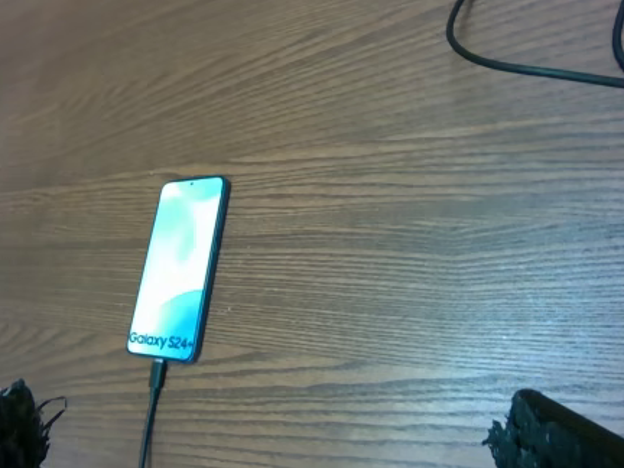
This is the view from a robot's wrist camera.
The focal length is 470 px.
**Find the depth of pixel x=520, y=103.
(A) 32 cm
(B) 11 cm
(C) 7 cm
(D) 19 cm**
A

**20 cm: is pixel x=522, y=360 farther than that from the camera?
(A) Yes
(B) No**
A

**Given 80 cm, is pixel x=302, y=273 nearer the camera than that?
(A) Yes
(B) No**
A

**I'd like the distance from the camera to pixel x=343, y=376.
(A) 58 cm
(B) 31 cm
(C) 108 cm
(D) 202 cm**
B

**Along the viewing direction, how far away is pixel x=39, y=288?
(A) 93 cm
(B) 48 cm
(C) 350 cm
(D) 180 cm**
B

